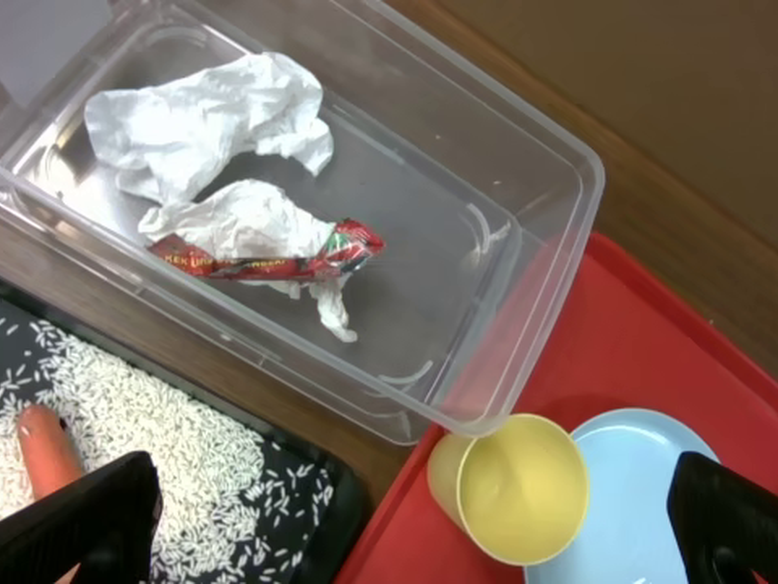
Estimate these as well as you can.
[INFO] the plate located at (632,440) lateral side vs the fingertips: Right
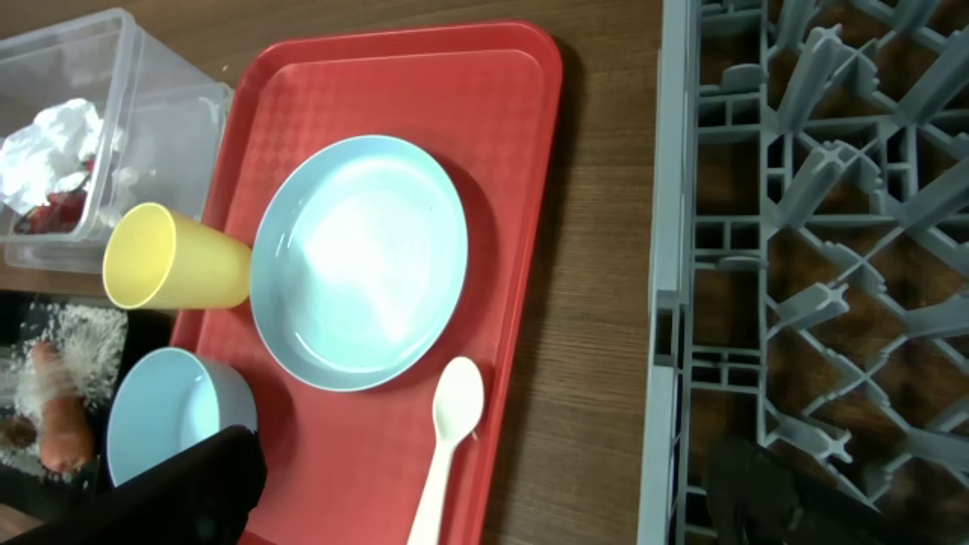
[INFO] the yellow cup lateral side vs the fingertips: Left
